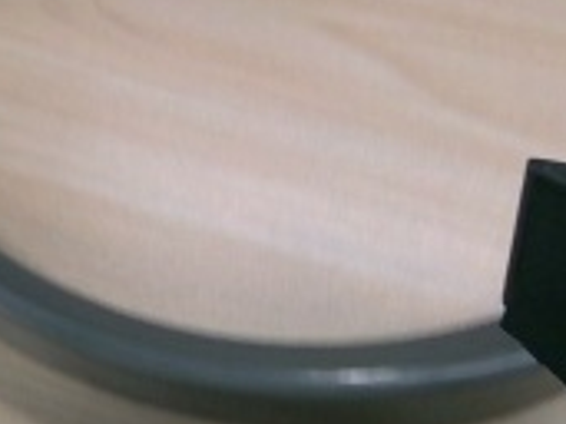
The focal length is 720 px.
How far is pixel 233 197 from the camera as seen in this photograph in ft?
0.562

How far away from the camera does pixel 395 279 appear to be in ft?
0.549

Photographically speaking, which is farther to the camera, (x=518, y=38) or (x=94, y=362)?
(x=518, y=38)

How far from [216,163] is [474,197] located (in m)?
0.060

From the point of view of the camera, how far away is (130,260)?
6.30 inches

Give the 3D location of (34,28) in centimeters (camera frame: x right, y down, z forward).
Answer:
(-6.8, -5.1, 18.7)

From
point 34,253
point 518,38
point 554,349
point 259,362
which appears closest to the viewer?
point 554,349

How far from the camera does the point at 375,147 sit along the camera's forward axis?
18.3cm

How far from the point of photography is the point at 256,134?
0.181 metres

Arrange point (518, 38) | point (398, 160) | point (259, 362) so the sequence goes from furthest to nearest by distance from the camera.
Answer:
point (518, 38) → point (398, 160) → point (259, 362)

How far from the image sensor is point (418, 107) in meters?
0.191

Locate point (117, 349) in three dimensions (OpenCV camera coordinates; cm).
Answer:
(-3.0, 2.5, 13.0)

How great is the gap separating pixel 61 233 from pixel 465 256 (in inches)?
3.55

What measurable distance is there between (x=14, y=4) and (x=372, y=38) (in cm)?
10.0

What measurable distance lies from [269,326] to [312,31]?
0.278 feet

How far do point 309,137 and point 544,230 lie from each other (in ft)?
0.311

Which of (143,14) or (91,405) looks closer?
(91,405)

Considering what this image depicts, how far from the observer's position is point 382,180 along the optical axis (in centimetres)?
17.9

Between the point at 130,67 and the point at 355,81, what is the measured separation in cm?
5.9

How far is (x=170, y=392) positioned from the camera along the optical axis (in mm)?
137

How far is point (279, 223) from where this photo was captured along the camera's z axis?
17.0cm

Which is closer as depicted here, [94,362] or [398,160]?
[94,362]

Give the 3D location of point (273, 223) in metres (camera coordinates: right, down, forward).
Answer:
(-0.003, 0.002, 0.170)
